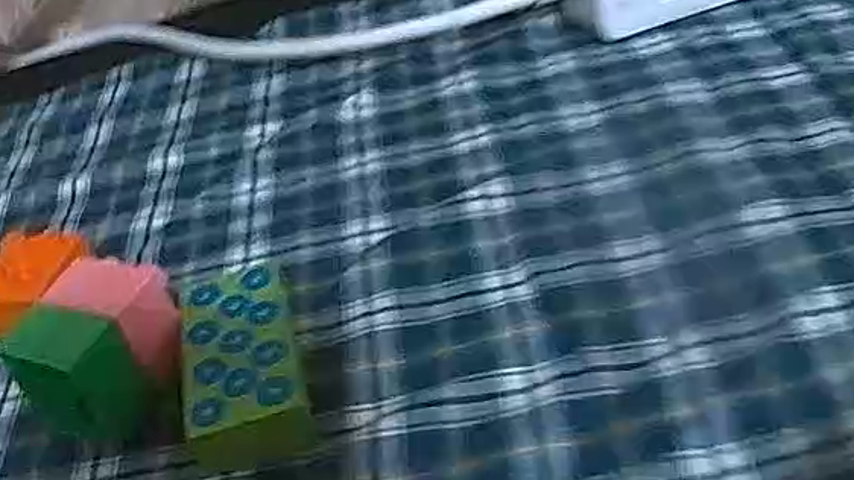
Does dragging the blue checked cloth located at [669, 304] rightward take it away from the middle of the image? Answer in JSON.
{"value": "yes"}

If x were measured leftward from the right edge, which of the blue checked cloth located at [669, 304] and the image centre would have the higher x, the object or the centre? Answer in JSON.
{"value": "the centre"}

